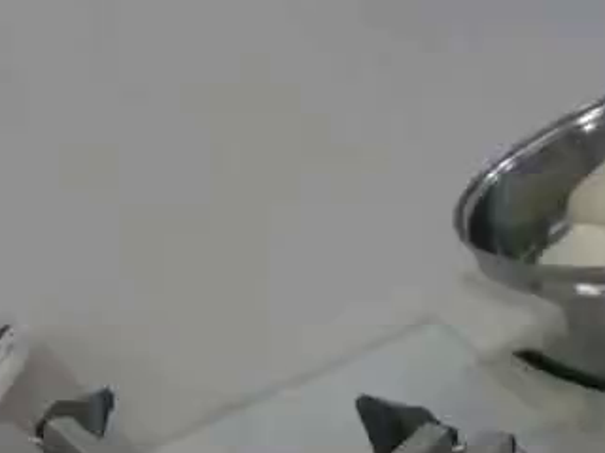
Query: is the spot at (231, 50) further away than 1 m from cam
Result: no
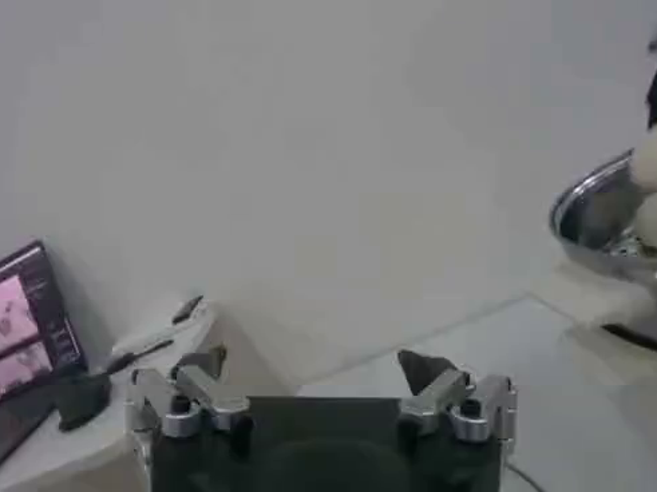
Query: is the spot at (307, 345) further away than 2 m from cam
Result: no
